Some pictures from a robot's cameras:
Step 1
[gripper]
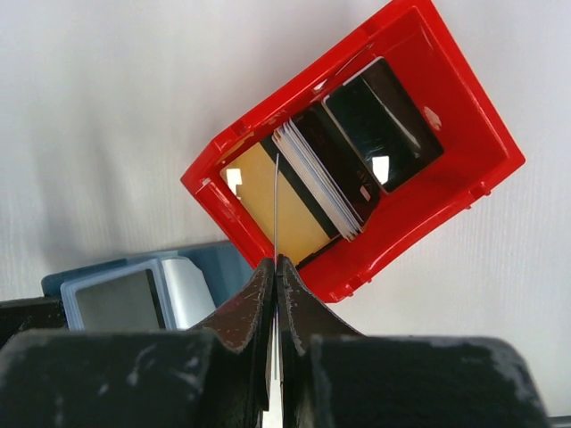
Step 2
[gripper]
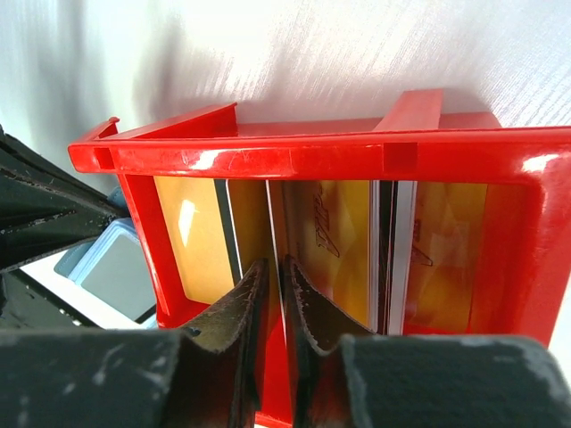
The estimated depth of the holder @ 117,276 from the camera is 0.235 m.
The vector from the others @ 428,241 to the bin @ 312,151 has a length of 0.078 m.
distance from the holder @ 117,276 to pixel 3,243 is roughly 0.067 m
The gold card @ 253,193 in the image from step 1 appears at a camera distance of 0.241 m.
